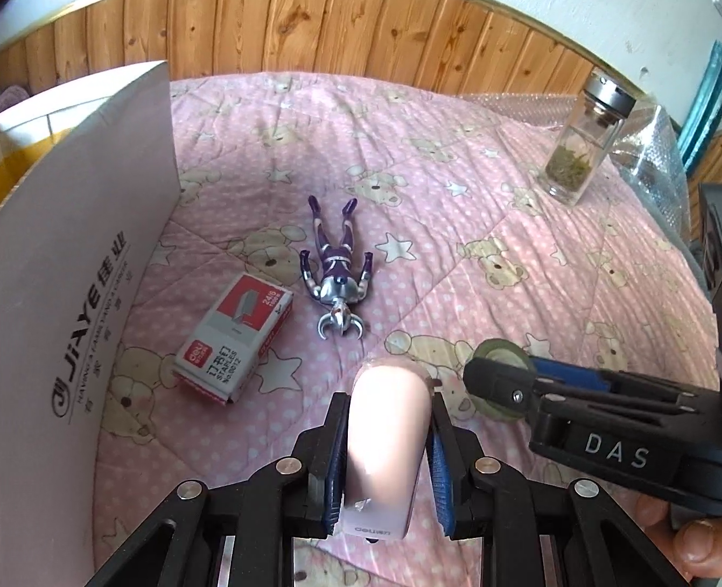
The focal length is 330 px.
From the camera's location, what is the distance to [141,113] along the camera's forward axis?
14.5 cm

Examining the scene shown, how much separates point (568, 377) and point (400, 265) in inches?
5.32

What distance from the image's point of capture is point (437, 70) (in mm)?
501

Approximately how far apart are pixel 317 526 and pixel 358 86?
1.862 feet

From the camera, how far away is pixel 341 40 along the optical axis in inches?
17.52

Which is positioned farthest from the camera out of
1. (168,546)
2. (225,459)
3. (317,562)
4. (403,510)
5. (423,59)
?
(423,59)

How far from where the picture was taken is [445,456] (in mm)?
78

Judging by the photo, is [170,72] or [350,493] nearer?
[350,493]

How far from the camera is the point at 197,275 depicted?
19.9 cm

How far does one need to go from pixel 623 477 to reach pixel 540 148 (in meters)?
0.556

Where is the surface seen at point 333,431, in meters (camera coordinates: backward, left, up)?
(-0.088, 0.008, -0.039)

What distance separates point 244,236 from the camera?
227mm

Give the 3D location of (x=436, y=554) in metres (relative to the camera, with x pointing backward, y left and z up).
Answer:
(-0.121, -0.035, -0.126)

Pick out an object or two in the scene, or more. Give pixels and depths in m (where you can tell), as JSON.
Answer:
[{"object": "pink stapler", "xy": [387, 434], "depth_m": 0.083}, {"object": "white cardboard box", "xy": [60, 304]}, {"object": "wooden wall panel", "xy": [334, 30]}]

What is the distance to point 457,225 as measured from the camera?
0.279 m

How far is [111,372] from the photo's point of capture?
0.147 metres

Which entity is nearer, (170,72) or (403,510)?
(403,510)

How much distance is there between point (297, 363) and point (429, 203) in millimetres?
192
